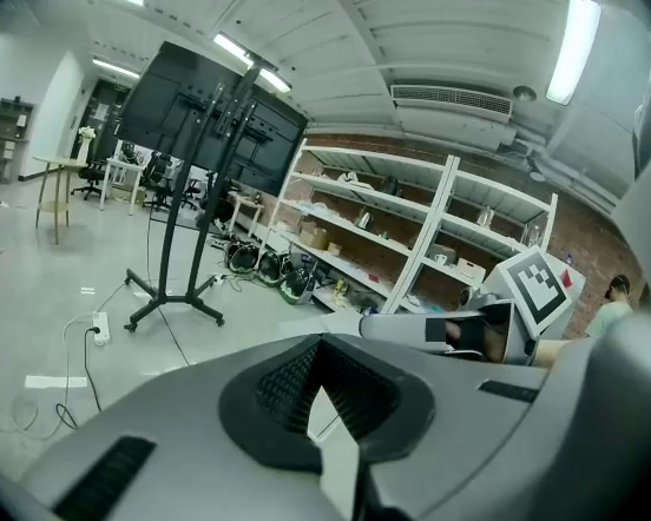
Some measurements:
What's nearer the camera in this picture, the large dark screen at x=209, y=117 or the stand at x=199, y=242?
large dark screen
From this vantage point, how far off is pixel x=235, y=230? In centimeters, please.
369.8
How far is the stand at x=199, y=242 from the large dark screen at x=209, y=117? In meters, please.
0.758
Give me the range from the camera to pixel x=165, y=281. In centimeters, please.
91.1
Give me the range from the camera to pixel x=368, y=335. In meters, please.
0.156
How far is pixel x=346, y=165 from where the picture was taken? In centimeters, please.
254.0
